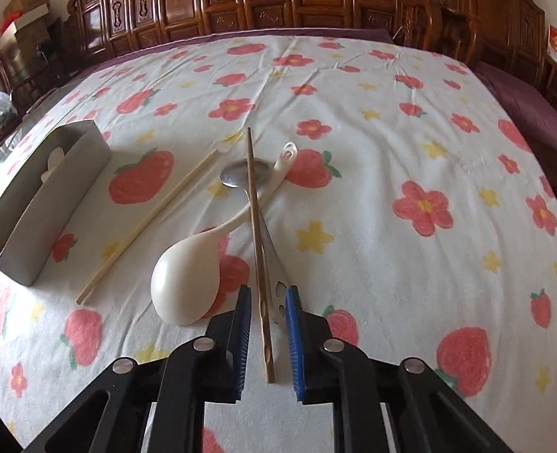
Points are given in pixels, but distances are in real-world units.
Measure the straight-line distance from the spot at (333, 174) to the spot at (451, 136). Roughly is fine. Reply in plain English.
=> It's about 17 cm.
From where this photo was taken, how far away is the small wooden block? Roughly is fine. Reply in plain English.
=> This image doesn't seem to have a small wooden block in it.
Find a pale chopstick and give the pixel.
=> (148, 219)
Where in the image do you see the white ladle, and how far from the camera (in centimeters)?
=> (186, 279), 15 cm
At what distance from the camera does the brown chopstick @ (257, 232) appear? Roughly is fine. Reply in plain English.
=> 19 cm or so.
